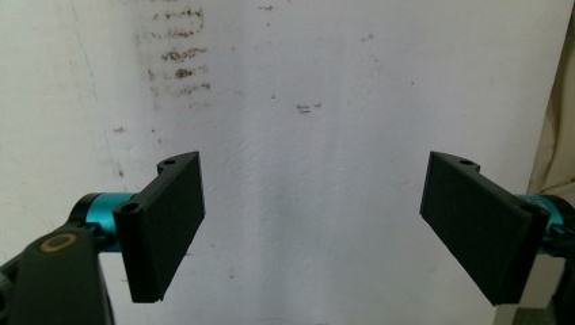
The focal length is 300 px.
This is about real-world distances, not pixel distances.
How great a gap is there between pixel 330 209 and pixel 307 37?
11.9cm

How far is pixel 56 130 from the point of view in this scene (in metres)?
0.197

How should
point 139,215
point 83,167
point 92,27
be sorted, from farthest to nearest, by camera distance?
point 83,167 > point 92,27 > point 139,215

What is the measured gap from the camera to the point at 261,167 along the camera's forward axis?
0.678ft

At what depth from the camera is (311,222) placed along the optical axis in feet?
0.724

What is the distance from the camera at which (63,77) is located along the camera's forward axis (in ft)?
0.611

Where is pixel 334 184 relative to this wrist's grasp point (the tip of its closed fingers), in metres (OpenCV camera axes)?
(0.024, 0.008, 0.098)

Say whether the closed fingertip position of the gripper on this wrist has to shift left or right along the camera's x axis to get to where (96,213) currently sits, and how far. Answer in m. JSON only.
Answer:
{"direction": "left", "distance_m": 0.059}

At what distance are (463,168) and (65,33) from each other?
0.735 ft

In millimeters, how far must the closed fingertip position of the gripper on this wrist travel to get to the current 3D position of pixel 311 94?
94

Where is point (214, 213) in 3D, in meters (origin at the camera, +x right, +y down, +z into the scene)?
(-0.054, 0.037, 0.218)

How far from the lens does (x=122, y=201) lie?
0.260 feet

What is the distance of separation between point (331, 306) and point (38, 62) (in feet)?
0.897

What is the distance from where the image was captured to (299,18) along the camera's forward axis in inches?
6.97

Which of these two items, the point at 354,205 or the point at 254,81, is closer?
the point at 254,81

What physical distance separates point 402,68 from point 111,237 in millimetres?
181

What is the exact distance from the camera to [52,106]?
0.629ft

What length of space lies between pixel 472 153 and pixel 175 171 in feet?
0.659

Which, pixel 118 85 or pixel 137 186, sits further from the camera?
pixel 137 186

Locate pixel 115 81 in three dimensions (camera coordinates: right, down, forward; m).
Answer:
(-0.110, -0.052, 0.188)

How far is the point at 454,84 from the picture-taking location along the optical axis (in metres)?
0.190

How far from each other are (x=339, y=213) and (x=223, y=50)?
13.8cm

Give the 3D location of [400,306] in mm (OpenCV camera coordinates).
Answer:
(95, 122, 246)

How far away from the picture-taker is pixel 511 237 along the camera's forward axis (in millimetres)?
69

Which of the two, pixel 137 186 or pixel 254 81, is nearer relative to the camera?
pixel 254 81

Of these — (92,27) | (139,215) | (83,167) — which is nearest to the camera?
(139,215)

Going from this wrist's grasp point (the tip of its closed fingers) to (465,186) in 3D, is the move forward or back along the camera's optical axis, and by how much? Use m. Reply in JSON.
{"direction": "back", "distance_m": 0.029}
